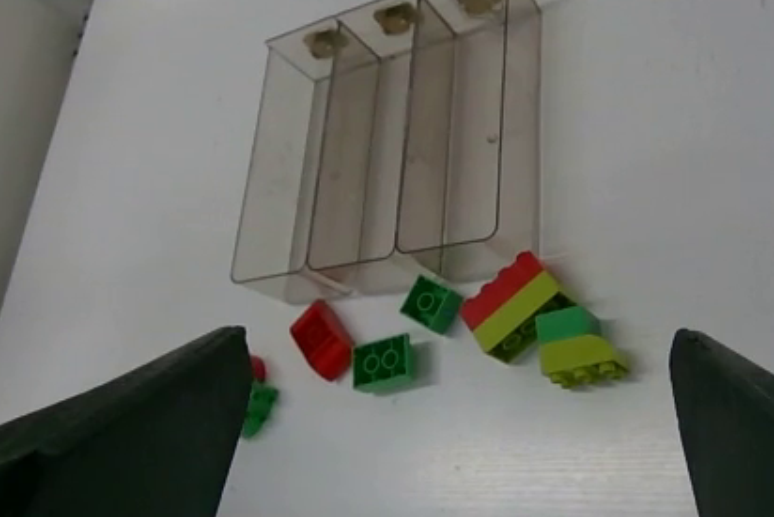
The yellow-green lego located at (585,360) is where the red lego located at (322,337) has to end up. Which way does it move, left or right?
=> Right
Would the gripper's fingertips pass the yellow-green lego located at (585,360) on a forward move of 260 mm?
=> Yes
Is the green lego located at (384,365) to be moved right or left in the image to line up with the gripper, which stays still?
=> Right
